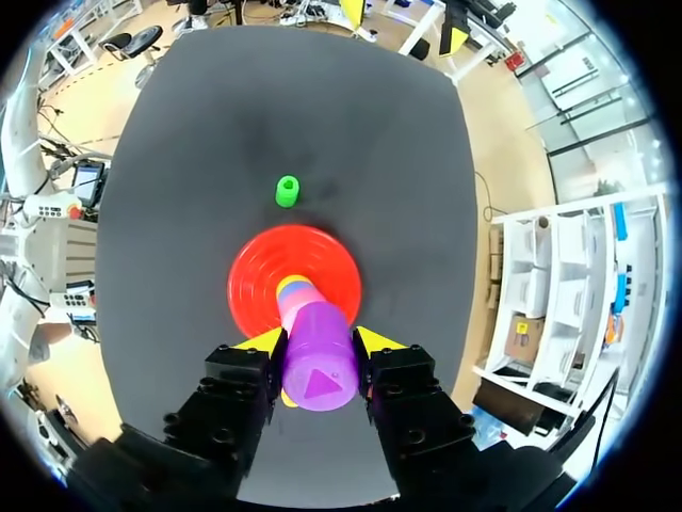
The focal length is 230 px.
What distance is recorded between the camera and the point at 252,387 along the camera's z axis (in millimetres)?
66

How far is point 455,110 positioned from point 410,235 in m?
0.328

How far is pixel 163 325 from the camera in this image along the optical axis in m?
0.252

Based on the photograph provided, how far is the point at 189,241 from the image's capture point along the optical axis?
0.265m

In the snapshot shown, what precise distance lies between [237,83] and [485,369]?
6.032 ft

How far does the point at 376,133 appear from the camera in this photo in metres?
0.324

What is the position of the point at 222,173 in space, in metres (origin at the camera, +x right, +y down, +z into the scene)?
(-0.147, -0.105, 0.276)

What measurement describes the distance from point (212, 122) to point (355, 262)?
1.001ft

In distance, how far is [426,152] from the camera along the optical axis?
343 millimetres

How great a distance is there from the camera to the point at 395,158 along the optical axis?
330 millimetres

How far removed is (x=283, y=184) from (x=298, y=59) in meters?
0.282

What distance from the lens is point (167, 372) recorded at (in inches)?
9.74

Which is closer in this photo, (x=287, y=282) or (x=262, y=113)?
(x=287, y=282)

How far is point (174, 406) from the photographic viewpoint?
0.244 metres

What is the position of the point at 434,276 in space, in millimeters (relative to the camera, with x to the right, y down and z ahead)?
(173, 45, 337)

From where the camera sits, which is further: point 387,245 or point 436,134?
point 436,134

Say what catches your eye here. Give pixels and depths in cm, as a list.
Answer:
- purple cylinder (318,366): 8.0 cm
